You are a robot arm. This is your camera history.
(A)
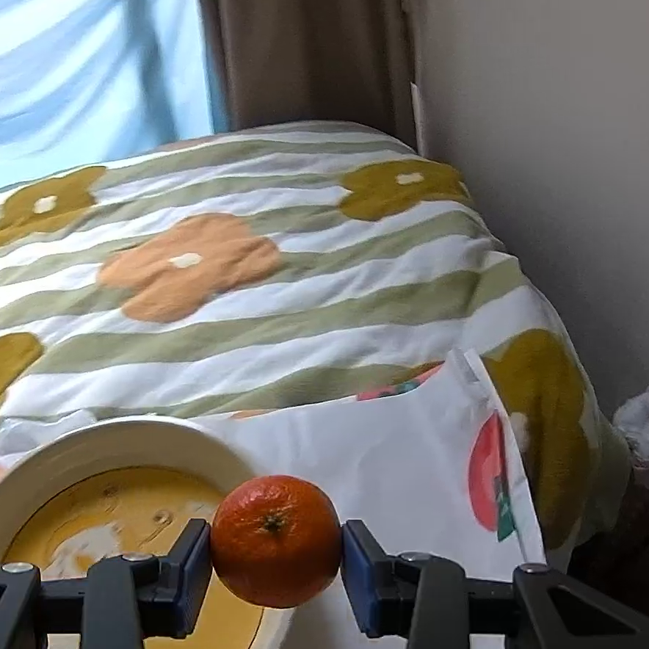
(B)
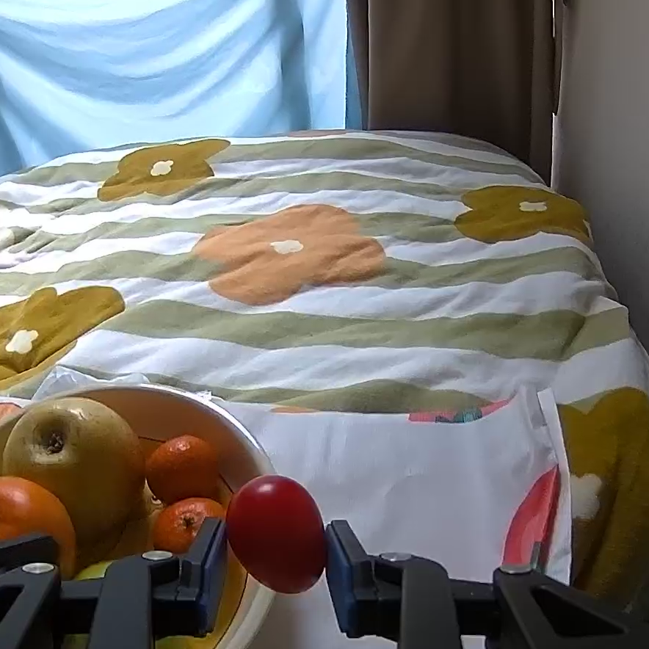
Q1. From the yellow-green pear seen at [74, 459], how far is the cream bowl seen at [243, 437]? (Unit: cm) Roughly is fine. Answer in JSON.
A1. {"answer_cm": 8}

